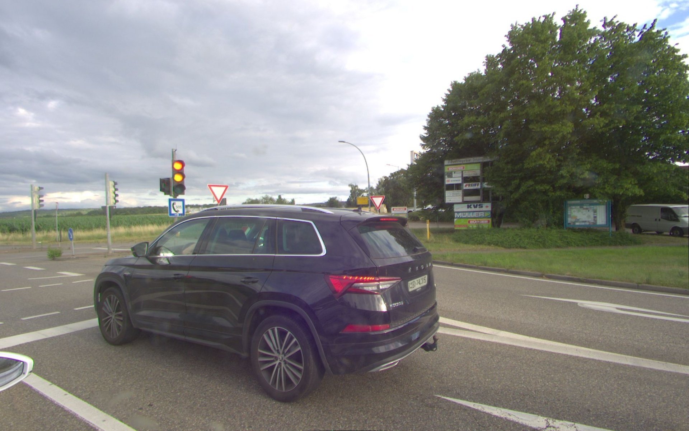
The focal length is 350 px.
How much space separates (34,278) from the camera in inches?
388

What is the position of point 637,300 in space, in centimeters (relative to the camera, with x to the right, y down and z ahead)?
(579, 148, 696)

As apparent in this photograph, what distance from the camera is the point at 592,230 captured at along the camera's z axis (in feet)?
66.2

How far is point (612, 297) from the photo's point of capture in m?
7.17

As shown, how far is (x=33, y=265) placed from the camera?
13243 mm

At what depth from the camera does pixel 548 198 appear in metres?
18.8

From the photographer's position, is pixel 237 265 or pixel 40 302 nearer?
pixel 237 265

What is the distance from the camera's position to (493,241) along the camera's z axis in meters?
18.5

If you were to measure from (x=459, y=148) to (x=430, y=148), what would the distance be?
175 inches

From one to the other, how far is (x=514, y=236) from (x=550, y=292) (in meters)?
11.6

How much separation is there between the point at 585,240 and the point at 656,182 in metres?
4.46

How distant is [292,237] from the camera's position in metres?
3.42

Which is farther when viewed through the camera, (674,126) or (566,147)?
(566,147)

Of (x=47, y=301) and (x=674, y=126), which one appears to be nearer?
(x=47, y=301)

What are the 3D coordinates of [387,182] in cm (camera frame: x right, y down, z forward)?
(670, -605, 5565)

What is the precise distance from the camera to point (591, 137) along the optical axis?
19734 millimetres

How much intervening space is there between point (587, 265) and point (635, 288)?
10.1ft

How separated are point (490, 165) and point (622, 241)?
8.84 m

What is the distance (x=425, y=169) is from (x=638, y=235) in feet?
45.5

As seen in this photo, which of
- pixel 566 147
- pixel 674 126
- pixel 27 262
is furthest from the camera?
pixel 566 147

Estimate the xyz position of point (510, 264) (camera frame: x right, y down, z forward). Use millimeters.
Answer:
(5264, 1293, 11205)

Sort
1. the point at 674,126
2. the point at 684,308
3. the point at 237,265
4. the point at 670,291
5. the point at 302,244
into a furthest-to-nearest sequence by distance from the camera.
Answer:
the point at 674,126 → the point at 670,291 → the point at 684,308 → the point at 237,265 → the point at 302,244

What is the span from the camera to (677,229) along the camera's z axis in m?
22.1
